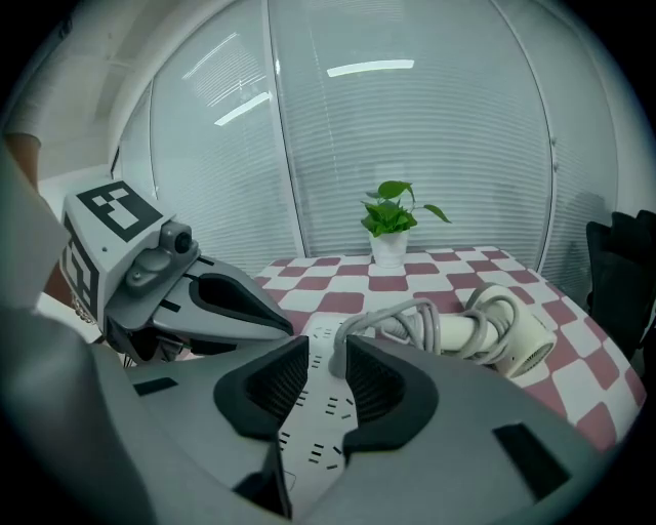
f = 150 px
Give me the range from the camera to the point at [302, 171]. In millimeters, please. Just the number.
511

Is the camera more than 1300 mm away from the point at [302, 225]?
no

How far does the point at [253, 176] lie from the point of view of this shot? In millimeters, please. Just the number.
544

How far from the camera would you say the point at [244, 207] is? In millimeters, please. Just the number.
611

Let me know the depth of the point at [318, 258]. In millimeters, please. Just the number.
535

